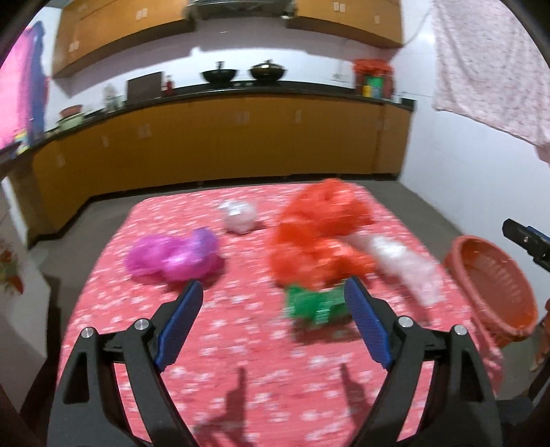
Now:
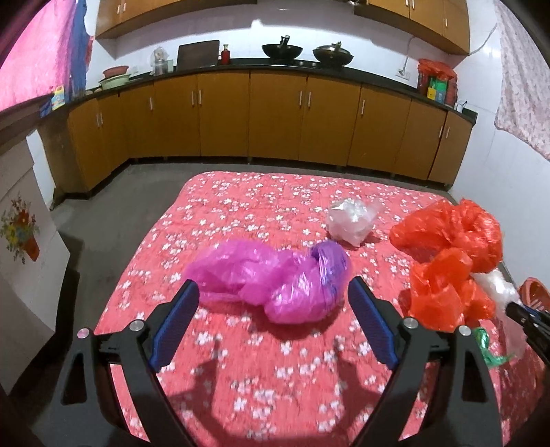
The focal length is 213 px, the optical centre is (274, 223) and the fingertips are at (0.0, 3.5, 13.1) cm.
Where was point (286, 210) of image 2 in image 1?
[199, 216]
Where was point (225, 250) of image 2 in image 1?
[142, 241]
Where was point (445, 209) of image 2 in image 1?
[311, 191]
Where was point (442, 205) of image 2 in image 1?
[310, 188]
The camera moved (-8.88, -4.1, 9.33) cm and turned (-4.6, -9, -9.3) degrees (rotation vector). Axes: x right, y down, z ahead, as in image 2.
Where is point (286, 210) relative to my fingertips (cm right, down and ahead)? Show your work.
In image 1: (199, 216)
Lens distortion: too large to triangulate
Depth by eye: about 28.7 cm
Right of the camera = (x - centre x) * depth / focal length = (286 - 274) * 28.7 / 213 = 1.6 cm
Down from the camera = (y - centre y) * depth / focal length = (210 - 223) * 28.7 / 213 = -1.8 cm
From the fingertips = (right, down, depth) - fingertips = (1.6, -1.8, 28.7) - (0.0, 3.5, 13.1) = (1.6, -5.3, 15.6) cm
Is that point where the fingertips would close? no
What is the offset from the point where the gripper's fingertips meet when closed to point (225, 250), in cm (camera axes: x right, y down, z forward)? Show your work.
In image 1: (142, 241)
Lens distortion: large, but it mostly cancels out here
With the camera's turn undone = (142, 241) rotated by (4.6, 9, 9.3) degrees = (185, 206)
Shift in y = 206 - 250 = -44 px
Pixels from centre = 206 - 223 = -17 px
Depth = (focal length * move down - pixels from centre * move ahead) / shift = (213 * (-4.1) - (-17) * 9.33) / (-44) = (-873.3 - (-158.61)) / (-44) = -714.69 / (-44) = 16.2 cm
Right of the camera: about -3.9 cm
Down from the camera: about 2.1 cm
From the fingertips = (right, down, depth) - fingertips = (-3.9, 2.1, 16.2) - (0.0, 3.5, 13.1) = (-3.9, -1.4, 3.1) cm
Is that point where the fingertips would close? no
